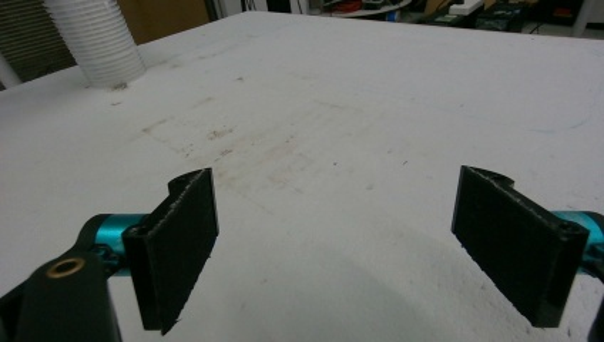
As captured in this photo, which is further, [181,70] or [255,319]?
[181,70]

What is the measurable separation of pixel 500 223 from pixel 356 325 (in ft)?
0.233

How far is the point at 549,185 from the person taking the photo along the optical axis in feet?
0.544

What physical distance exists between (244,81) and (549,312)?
0.318 m

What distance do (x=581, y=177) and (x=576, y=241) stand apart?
0.146m

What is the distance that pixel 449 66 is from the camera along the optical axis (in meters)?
0.302

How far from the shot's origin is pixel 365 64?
33.1 cm

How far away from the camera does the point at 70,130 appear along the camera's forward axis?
29.5 centimetres

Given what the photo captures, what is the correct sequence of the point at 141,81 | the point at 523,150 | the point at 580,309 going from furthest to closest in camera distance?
1. the point at 141,81
2. the point at 523,150
3. the point at 580,309

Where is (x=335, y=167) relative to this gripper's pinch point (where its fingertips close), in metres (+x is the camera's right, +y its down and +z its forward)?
(0.013, -0.009, 0.088)

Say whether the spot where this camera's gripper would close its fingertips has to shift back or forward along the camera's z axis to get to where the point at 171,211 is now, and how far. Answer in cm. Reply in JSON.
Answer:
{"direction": "back", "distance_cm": 3.7}

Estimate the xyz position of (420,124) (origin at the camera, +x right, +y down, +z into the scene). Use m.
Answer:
(0.088, -0.034, 0.228)

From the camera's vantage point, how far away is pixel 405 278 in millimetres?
135

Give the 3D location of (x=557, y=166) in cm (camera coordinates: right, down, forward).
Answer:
(14.8, -0.3, 17.7)

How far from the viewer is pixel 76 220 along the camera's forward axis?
19.1 centimetres

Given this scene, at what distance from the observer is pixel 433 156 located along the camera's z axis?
198mm

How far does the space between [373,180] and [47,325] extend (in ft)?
0.537

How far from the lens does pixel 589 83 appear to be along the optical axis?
0.803 ft

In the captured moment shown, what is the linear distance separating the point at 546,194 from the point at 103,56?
43.6 cm

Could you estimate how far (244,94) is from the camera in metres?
0.307

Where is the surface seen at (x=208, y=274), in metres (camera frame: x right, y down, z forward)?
(-0.045, 0.050, 0.149)

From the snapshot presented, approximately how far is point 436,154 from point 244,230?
129mm

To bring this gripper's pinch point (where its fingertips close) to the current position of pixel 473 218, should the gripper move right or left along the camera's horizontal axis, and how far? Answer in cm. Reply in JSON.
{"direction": "right", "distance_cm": 4.1}

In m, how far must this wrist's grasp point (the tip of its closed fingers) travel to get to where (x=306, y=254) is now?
0.052

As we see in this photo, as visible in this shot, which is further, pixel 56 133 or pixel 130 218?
pixel 56 133

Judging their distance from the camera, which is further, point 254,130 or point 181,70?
point 181,70

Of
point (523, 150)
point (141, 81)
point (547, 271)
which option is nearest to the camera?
point (547, 271)
